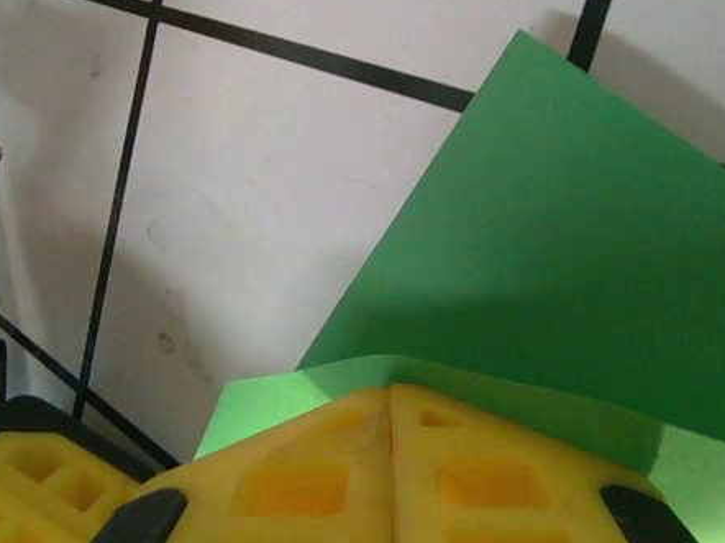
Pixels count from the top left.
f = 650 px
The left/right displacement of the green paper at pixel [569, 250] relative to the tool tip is 0.9 in right.
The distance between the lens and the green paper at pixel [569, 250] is 3.1 in.
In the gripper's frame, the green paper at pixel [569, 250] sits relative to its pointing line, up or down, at 1.2 in up.
